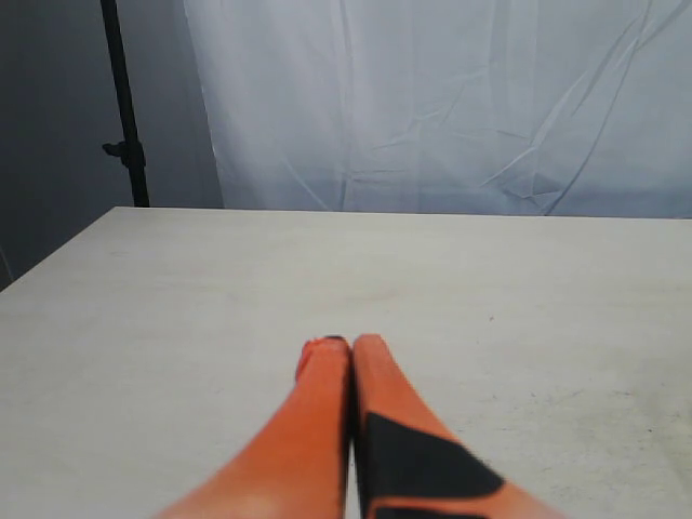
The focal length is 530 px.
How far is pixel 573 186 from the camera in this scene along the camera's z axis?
72.8cm

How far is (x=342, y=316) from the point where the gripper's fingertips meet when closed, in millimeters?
367

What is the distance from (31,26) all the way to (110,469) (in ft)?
2.577

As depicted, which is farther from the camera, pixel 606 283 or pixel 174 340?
pixel 606 283

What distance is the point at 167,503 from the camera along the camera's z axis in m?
0.320

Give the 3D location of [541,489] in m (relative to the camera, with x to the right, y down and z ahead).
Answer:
(0.118, 0.152, 0.323)

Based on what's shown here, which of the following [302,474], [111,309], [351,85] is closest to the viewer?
[302,474]

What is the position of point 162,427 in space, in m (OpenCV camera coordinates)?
(-0.126, 0.134, 0.373)

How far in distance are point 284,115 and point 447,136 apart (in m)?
0.224

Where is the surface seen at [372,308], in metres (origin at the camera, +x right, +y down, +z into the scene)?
(0.026, 0.068, 0.493)

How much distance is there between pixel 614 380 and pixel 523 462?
11.7cm

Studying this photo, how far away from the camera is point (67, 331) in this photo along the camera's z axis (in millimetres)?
475

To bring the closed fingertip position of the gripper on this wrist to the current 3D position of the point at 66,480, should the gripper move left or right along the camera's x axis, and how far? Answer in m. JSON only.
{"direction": "left", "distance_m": 0.175}

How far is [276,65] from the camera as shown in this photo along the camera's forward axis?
70.5 cm

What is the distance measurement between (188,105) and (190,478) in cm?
54.5

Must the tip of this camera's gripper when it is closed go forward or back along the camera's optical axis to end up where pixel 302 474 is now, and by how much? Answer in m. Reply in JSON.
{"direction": "back", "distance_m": 0.052}

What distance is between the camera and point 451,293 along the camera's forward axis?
51.5 cm

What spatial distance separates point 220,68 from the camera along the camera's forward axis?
2.356 ft

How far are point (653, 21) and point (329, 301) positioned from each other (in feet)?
1.641

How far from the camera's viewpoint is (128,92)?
717 millimetres

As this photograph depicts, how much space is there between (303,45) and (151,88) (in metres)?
0.225

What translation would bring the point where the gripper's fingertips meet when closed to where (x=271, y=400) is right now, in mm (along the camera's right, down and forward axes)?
(-55, 90, 272)

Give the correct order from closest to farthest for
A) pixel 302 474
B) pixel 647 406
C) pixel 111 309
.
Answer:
1. pixel 302 474
2. pixel 647 406
3. pixel 111 309

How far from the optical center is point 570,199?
737 mm

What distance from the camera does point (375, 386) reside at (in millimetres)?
92

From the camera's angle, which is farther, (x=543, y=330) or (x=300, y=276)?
(x=300, y=276)

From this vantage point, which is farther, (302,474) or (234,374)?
(234,374)
